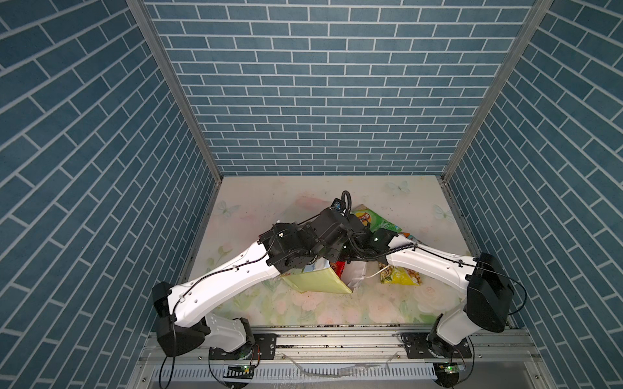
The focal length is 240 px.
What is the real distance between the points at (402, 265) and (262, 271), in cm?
33.3
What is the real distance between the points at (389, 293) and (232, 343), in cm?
54.1
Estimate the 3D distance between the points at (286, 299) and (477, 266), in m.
0.626
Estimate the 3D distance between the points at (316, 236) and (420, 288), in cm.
59.3
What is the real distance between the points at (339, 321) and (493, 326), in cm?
47.6
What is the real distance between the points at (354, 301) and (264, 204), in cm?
58.5
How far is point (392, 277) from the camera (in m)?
0.864
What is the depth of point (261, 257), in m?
0.414
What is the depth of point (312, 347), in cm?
76.5
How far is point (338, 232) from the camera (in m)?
0.474
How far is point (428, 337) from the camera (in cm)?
68.8
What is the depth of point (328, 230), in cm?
45.7
